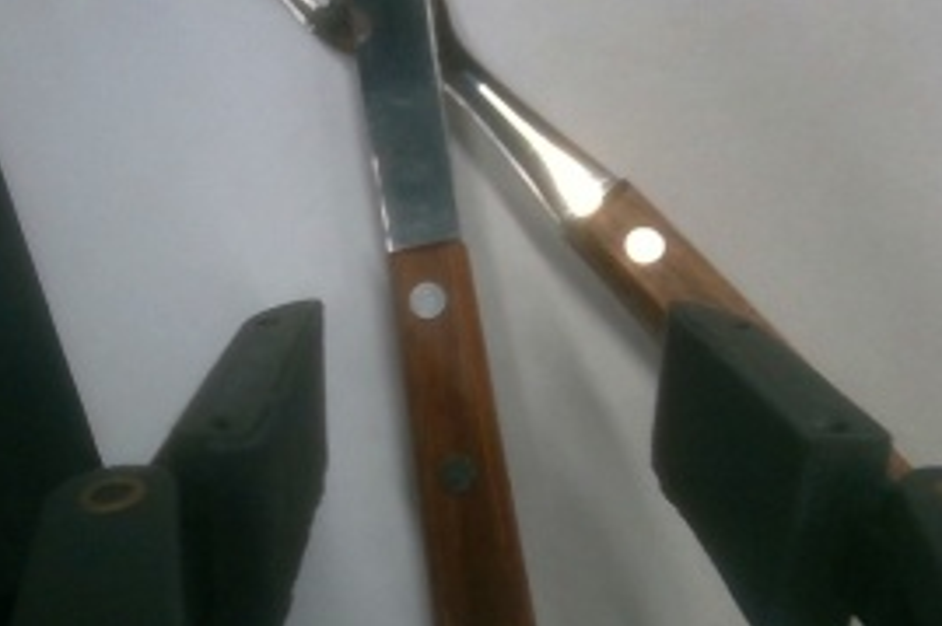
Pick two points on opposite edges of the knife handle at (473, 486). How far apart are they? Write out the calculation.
True size ≈ 1.3 cm
Edges: (421, 495), (504, 481)
Apparent size = √((504 − 421)² + (495 − 481)²) = 84 px
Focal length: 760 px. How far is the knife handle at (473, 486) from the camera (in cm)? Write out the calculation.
Distance = focal length × true size / apparent size = 760 × 1.3 / 84 = 11.8 cm
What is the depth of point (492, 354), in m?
0.131
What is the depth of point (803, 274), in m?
0.132
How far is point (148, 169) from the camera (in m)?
0.141
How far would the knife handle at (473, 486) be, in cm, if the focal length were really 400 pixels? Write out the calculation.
Distance = focal length × true size / apparent size = 400 × 1.3 / 84 = 6.2 cm
